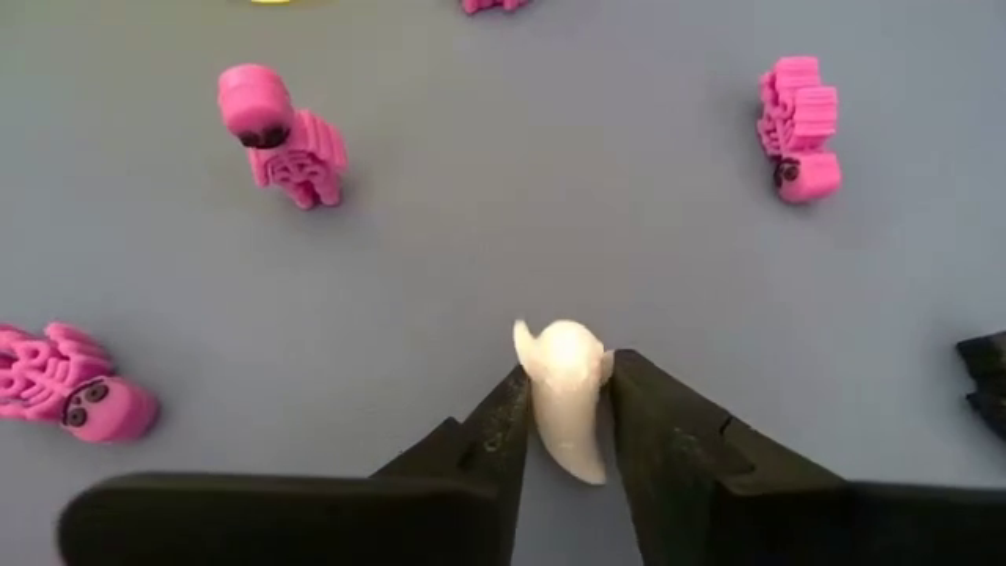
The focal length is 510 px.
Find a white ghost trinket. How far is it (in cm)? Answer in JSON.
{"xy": [565, 390], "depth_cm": 9.6}
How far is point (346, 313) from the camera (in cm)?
11.2
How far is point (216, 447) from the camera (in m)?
0.102
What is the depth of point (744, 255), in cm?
12.5
